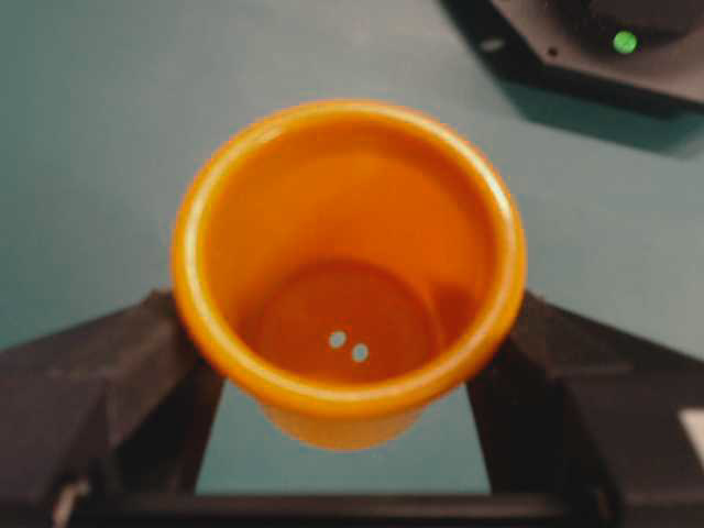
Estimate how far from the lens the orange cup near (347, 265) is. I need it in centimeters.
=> 15.7 centimeters
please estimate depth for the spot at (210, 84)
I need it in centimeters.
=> 31.5 centimeters
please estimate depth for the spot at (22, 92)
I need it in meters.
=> 0.305 meters
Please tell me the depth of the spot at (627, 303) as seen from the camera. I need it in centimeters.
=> 29.2 centimeters
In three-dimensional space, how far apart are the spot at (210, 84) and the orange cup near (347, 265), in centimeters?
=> 18.7 centimeters
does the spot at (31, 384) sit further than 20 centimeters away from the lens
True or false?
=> false
